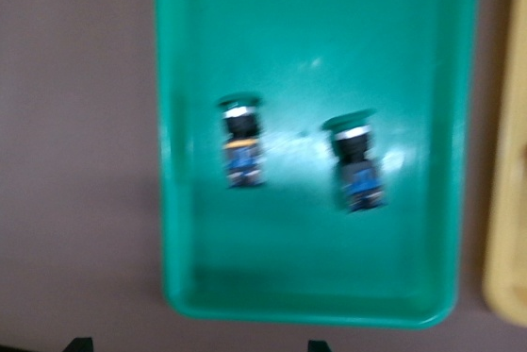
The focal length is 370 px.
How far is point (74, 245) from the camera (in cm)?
37.4
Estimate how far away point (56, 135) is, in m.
0.361
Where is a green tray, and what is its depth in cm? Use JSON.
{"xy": [272, 252], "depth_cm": 34.4}
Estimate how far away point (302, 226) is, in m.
0.337
